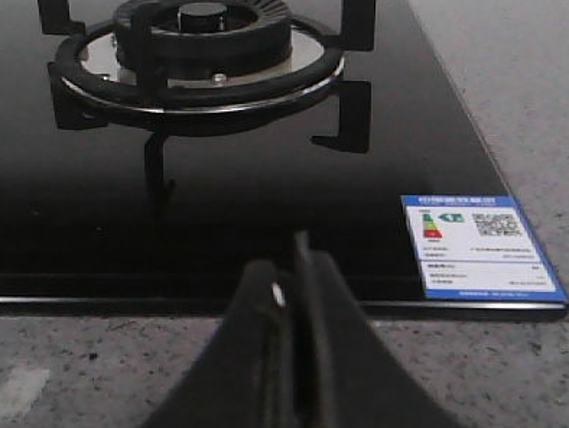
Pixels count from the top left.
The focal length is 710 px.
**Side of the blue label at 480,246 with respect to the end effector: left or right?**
right

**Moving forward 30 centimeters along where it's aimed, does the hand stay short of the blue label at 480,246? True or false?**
false

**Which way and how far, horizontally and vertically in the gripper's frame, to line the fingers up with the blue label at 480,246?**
right: 7.2 centimeters and down: 6.7 centimeters

